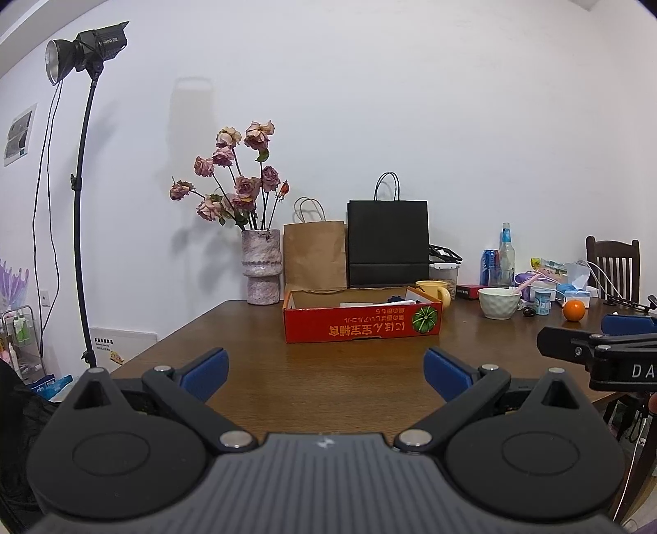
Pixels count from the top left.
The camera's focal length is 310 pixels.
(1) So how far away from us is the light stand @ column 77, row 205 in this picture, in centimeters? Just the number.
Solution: 72.8
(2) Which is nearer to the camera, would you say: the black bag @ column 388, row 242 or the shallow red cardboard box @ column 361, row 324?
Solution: shallow red cardboard box
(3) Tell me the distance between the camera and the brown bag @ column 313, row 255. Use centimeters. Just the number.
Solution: 100.2
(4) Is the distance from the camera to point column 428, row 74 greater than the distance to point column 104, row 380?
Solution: yes
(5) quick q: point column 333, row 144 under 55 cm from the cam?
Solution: no
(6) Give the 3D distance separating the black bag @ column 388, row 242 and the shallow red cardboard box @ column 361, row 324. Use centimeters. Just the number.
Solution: 41.1
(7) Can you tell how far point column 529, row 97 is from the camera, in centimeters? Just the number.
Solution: 95.5
